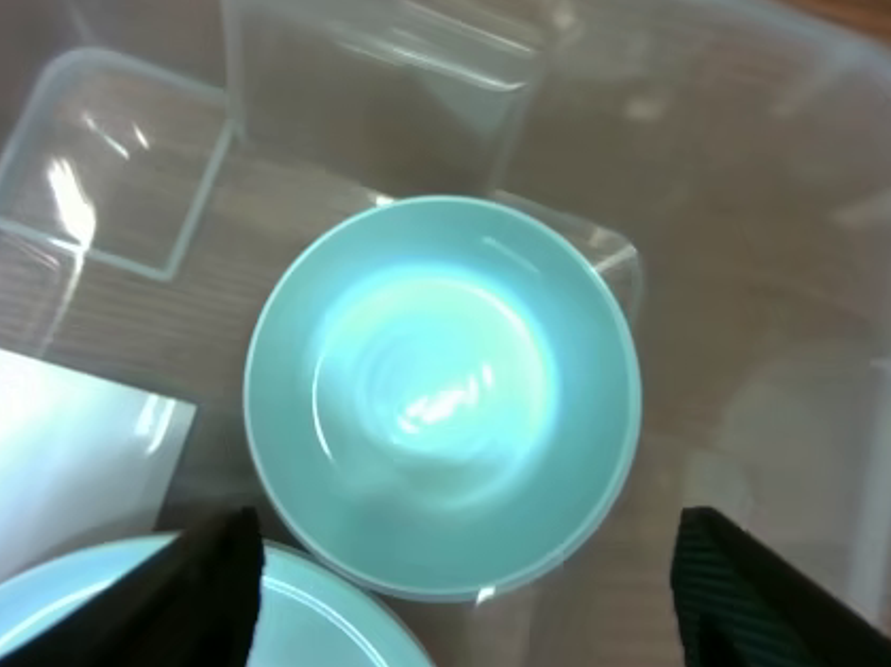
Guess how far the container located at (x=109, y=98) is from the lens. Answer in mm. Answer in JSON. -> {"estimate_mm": 263}
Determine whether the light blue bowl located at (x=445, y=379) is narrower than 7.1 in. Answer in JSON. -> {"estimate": true}
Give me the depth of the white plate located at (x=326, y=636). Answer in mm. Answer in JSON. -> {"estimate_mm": 222}
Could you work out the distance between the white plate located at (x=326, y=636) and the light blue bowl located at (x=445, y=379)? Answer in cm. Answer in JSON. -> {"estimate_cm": 9.2}
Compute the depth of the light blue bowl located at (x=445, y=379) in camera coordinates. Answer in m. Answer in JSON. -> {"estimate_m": 0.246}
